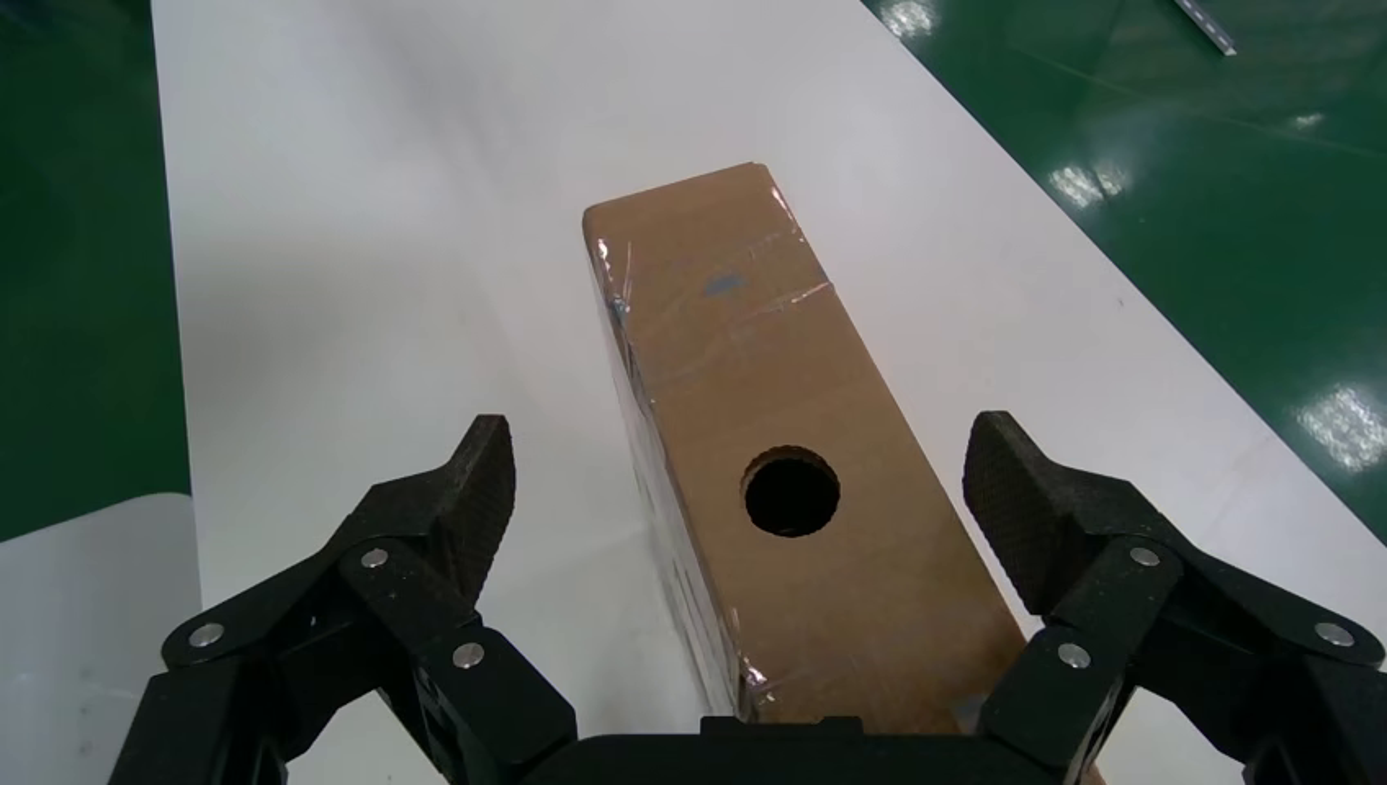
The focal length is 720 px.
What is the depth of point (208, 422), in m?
0.438
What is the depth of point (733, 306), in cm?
15.2
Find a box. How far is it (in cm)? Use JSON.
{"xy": [767, 426], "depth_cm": 13.8}
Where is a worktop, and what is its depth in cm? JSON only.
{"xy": [359, 247], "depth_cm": 50.0}
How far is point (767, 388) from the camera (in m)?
0.142
